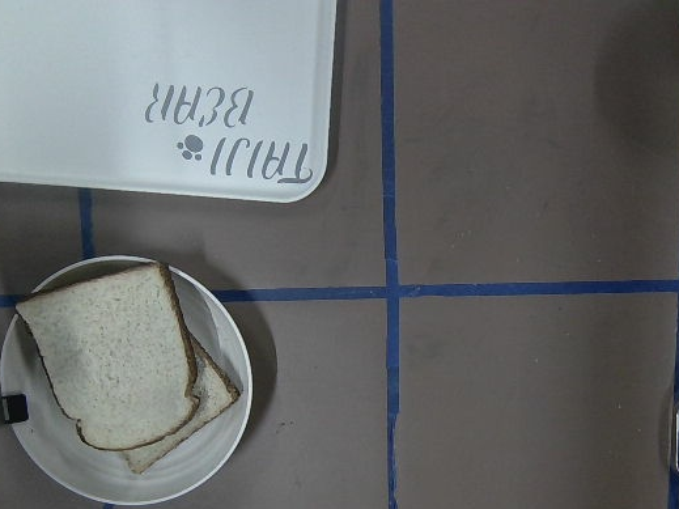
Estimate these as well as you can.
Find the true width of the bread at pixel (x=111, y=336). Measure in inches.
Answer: approx. 4.4 inches
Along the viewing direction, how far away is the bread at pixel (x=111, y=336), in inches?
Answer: approx. 18.0 inches
